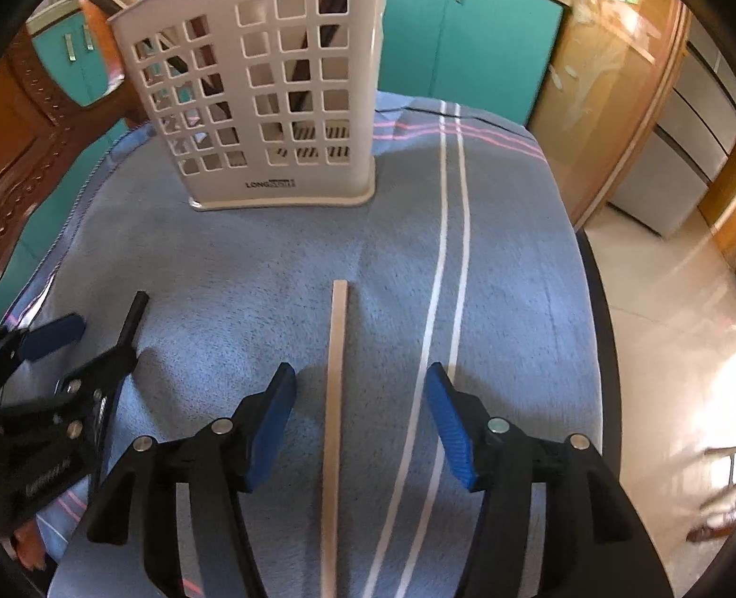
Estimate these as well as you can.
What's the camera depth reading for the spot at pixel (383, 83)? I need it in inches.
37.0 inches.
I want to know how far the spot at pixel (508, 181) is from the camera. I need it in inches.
The camera is 6.9 inches from the spot at pixel (508, 181).
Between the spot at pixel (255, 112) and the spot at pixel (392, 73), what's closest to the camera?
The spot at pixel (255, 112) is closer.
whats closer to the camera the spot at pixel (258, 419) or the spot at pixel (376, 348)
The spot at pixel (258, 419), I think.
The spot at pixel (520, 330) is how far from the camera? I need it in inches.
Close to 5.1 inches.
